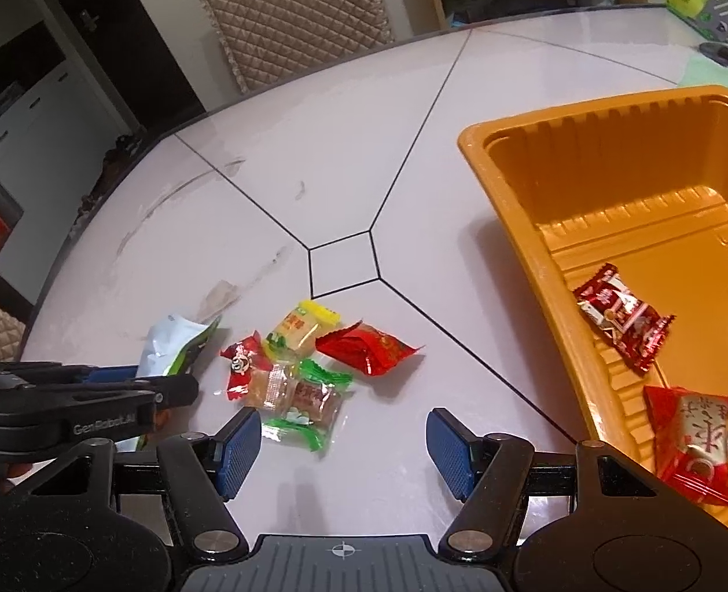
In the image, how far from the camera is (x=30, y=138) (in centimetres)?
175.2

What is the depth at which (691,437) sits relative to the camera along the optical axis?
124 mm

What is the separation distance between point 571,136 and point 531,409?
0.151 meters

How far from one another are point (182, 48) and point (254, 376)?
133.4cm

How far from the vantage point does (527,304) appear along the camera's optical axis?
22.5 centimetres

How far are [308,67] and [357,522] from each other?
1.108 m

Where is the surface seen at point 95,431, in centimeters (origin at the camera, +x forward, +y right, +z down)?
(14.6, -10.9, 5.5)

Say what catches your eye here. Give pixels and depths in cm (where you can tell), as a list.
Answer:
- red packet [697, 442]: 12.1 cm
- red bar [622, 309]: 18.4 cm
- orange tray [529, 219]

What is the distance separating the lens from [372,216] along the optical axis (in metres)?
0.304

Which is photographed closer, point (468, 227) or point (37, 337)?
point (468, 227)

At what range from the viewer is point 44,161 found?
1858mm

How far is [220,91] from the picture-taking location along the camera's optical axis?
127.3cm

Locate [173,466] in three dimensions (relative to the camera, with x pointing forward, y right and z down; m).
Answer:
(0.076, -0.038, 0.034)

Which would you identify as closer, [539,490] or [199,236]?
[539,490]

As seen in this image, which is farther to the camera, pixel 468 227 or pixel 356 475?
pixel 468 227

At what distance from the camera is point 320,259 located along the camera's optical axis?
0.292 m

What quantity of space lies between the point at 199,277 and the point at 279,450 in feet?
0.546

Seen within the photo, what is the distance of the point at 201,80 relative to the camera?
1.230 m
